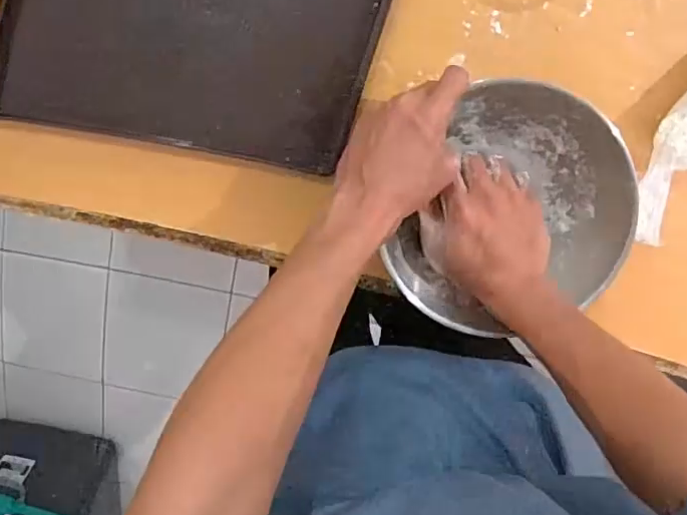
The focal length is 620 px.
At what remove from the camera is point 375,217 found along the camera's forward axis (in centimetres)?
43.5

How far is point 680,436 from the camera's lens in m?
0.31

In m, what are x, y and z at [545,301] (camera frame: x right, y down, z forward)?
(0.155, 0.032, 0.459)

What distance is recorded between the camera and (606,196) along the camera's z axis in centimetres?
51.0

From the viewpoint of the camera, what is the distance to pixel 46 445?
4.320ft

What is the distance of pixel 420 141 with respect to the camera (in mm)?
444

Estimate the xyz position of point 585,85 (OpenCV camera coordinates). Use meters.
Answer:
(0.216, -0.170, 0.534)

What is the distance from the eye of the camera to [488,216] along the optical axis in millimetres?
493

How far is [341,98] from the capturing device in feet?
1.75

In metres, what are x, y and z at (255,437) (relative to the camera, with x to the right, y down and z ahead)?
(-0.049, 0.093, 0.318)

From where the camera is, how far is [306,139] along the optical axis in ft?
1.79

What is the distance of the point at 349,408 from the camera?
0.48 metres
